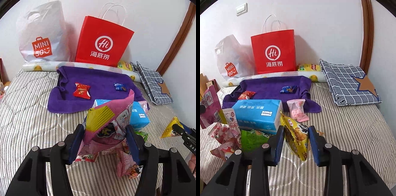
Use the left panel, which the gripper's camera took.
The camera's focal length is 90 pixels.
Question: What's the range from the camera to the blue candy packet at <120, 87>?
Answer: 0.399 m.

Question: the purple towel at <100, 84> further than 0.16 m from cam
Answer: Yes.

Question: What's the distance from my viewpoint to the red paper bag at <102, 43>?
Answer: 0.385 m.

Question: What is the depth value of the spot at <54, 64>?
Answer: 0.355 m.

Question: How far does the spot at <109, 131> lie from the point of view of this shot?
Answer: 0.100 m.

